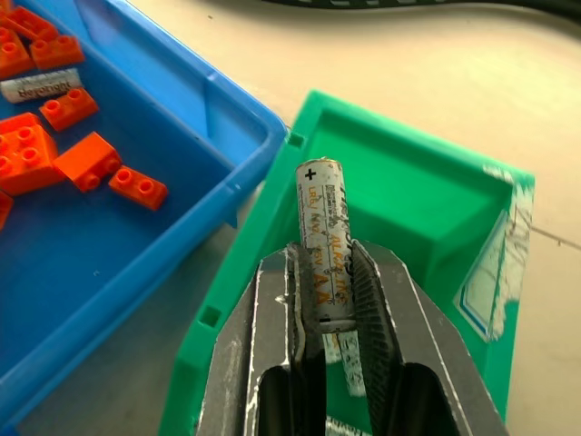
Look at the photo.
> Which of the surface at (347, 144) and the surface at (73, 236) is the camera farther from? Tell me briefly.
That would be the surface at (73, 236).
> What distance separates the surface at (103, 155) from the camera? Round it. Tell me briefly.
Around 8 inches.
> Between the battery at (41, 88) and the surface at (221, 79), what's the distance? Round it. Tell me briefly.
About 5 inches apart.
